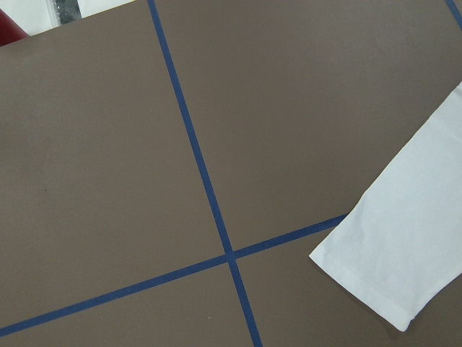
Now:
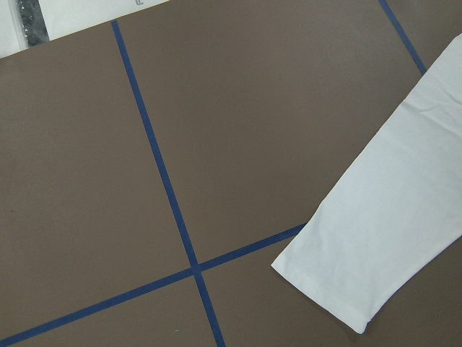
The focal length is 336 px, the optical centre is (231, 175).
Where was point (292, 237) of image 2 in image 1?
[332, 228]
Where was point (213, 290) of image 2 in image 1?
[247, 278]
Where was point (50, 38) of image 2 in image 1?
[83, 15]
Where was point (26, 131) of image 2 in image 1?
[60, 109]
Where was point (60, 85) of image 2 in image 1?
[94, 63]
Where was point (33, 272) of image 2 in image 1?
[66, 251]
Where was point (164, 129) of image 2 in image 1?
[200, 111]
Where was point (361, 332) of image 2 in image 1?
[403, 329]
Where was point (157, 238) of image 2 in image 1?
[191, 222]
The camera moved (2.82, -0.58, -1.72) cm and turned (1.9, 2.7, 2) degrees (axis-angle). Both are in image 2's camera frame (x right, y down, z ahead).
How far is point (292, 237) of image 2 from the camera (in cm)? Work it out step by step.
Same point in image 1: (332, 228)
Lens distortion: small
With the camera's turn undone = (332, 228) rotated by (-1.9, -2.7, -2) degrees = (317, 235)
Disparity in x = 317 - 292 = 25 px
Pixels from centre = 317 - 231 = 86 px
Depth = (focal length × move right - pixels from centre × move ahead) / disparity = (336 × 2.82 - 86 × (-1.72)) / 25 = (947.52 - (-147.92)) / 25 = 1095.44 / 25 = 43.8 cm
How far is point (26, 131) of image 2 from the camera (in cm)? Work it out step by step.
Same point in image 1: (60, 109)
Lens distortion: small
With the camera's turn undone = (60, 109) rotated by (-1.9, -2.7, -2) degrees = (39, 125)
Disparity in x = 39 - 26 = 13 px
Pixels from centre = 39 - 231 = -192 px
Depth = (focal length × move right - pixels from centre × move ahead) / disparity = (336 × 2.82 - (-192) × (-1.72)) / 13 = (947.52 - 330.24) / 13 = 617.28 / 13 = 47.5 cm
